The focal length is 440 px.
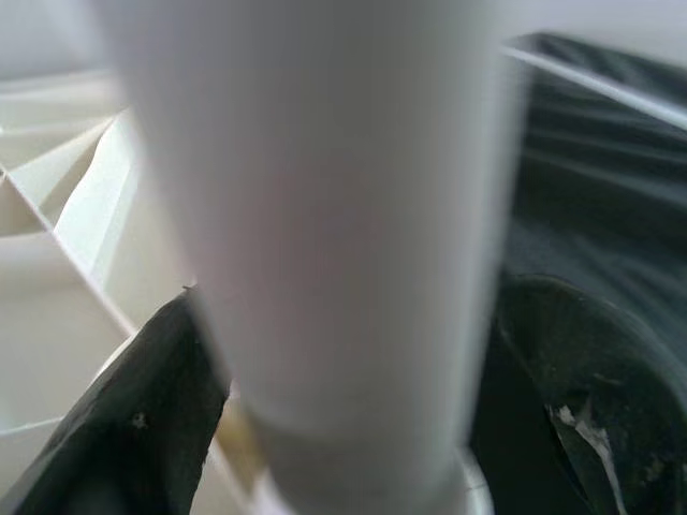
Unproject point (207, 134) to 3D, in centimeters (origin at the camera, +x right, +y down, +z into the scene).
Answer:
(-1.4, -1.2, 4.4)

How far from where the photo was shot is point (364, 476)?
6.0 cm

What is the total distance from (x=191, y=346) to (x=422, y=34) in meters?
0.055

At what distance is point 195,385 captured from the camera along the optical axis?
7.1 cm

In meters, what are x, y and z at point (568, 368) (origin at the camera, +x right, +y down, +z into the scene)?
(0.033, 0.017, 0.063)

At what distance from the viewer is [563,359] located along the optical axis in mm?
64

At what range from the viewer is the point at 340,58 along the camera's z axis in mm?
39

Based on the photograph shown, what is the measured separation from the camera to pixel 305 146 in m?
0.041

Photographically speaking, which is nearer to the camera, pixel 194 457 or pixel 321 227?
pixel 321 227

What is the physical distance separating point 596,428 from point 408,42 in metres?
0.056

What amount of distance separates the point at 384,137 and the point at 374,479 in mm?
46

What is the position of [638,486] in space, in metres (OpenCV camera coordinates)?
(0.037, 0.030, 0.055)

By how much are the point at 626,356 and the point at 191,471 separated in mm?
65

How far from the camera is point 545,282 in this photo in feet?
0.241

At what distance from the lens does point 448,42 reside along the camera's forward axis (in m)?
0.066

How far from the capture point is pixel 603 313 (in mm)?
62

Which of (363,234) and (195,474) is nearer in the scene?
(363,234)

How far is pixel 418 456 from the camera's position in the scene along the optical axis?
0.202 ft

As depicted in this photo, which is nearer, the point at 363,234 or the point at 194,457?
the point at 363,234
